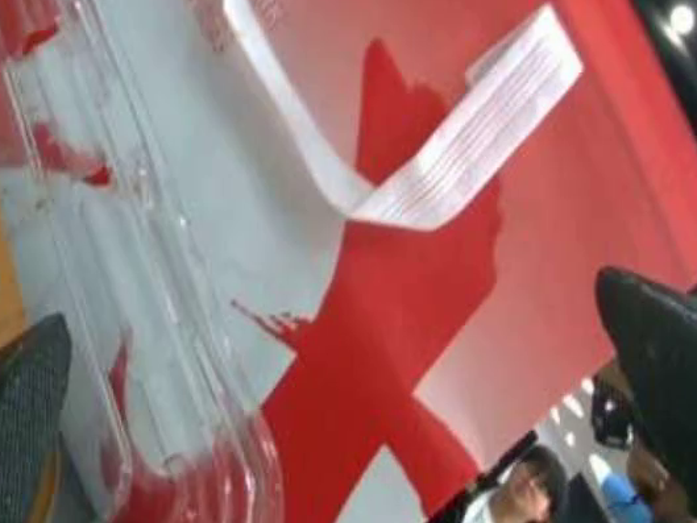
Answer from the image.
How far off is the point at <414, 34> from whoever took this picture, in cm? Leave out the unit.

26.4

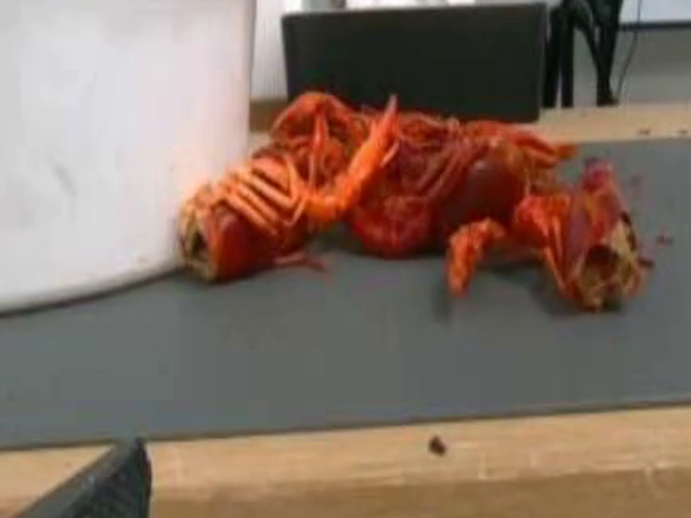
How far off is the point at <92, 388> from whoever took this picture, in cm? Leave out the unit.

21.0

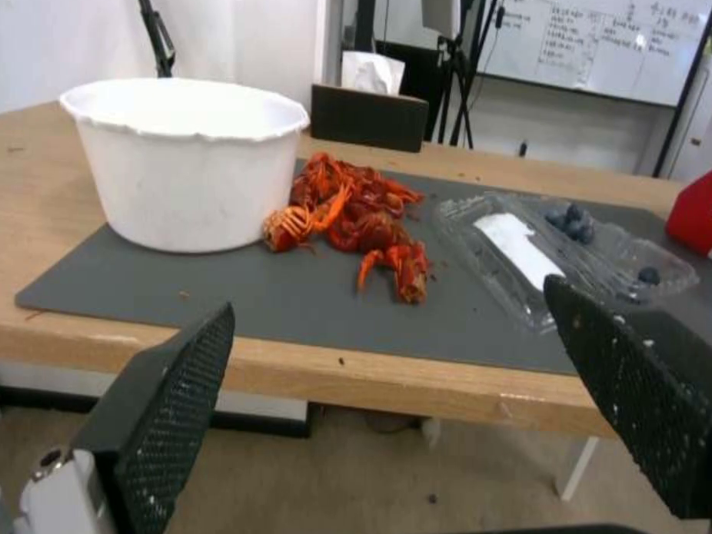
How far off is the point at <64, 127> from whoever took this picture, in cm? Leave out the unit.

58.1

